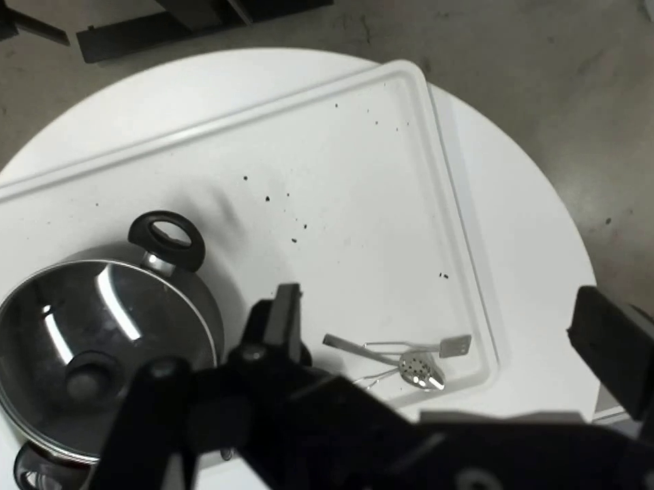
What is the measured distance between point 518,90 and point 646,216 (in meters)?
0.552

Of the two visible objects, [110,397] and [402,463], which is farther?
[110,397]

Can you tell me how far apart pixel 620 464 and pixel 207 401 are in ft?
0.258

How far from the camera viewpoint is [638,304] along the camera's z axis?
1522 mm

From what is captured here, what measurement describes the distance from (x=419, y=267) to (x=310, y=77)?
27.3 cm

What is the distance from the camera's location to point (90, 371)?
50.6 cm

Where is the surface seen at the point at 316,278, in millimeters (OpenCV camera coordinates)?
(-13, 43, 650)

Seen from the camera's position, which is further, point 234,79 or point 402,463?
point 234,79

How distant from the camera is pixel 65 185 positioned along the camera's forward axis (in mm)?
616

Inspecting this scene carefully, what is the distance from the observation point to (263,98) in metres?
0.598

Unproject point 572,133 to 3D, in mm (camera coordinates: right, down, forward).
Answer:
(688, -314, 1380)

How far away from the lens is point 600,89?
1353 millimetres

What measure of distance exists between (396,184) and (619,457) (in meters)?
0.555

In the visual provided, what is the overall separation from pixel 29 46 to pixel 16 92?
121mm

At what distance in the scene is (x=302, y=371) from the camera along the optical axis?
11.0cm

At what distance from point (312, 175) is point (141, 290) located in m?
0.257

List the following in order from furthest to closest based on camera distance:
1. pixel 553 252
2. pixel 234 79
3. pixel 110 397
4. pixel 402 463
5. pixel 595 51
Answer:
pixel 595 51 → pixel 553 252 → pixel 234 79 → pixel 110 397 → pixel 402 463

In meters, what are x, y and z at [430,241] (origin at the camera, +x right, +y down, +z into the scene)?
(0.134, -0.004, 0.644)

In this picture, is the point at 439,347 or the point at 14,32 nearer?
the point at 14,32

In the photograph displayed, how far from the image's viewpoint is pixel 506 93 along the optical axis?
1.347m

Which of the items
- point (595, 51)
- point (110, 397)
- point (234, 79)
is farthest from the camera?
point (595, 51)

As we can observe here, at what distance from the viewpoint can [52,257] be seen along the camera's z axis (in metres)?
0.639

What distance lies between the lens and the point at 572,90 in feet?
4.435
